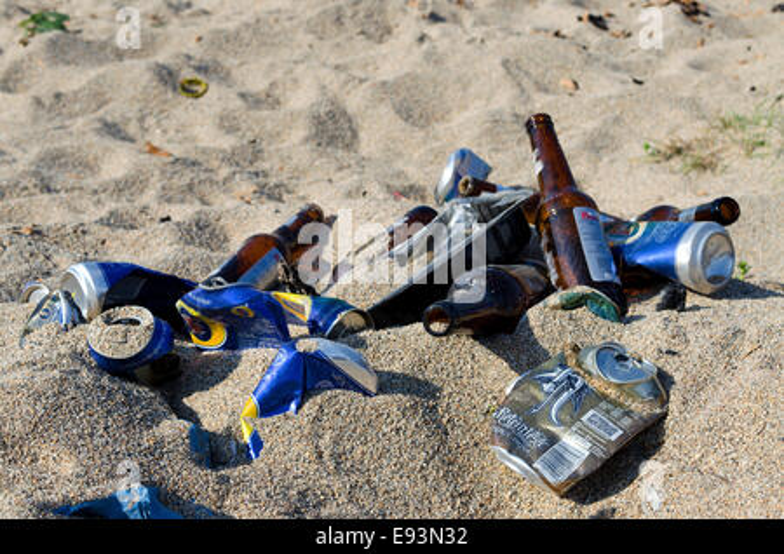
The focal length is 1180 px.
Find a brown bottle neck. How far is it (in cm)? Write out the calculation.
Pixel: (549, 157)
Edges: (537, 114), (558, 194)
Size in pixels = sqrt((558 - 537)^2 + (194 - 114)^2) = 83 px
Actual size: about 7.7 cm
Distance from the camera = focal length * actual size / size in pixels = 1180 * 7.7 / 83 = 109.5 cm
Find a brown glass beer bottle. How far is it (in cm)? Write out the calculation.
Pixel: (572, 229)
Edges: (532, 115), (605, 317)
Size in pixels = sqrt((605 - 532)^2 + (317 - 115)^2) = 215 px
Actual size: about 18.7 cm
Distance from the camera = focal length * actual size / size in pixels = 1180 * 18.7 / 215 = 102.6 cm
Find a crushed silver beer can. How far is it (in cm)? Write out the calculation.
Pixel: (575, 413)
Edges: (499, 459), (655, 368)
Size in pixels = sqrt((655 - 499)^2 + (459 - 368)^2) = 181 px
Actual size: about 12.9 cm
Distance from the camera = focal length * actual size / size in pixels = 1180 * 12.9 / 181 = 84.1 cm
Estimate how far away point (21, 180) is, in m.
1.341
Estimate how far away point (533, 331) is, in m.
0.954
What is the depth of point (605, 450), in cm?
81.8
